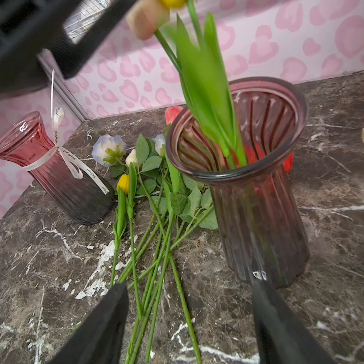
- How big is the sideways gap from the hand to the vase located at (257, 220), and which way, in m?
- right 0.060 m
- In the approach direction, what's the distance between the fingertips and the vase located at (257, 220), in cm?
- 8.5 cm
